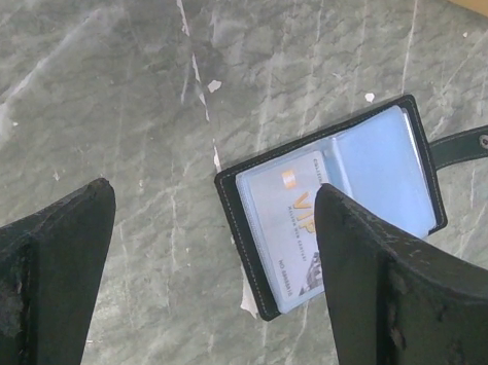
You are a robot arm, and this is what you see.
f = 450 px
Sliding the wallet straight sideways out of the frame, which way is the shorter trip, left or right? -> Right.
If you cut the photo in half but wanted to keep the wallet, which half would you keep, right or left? -> Right.
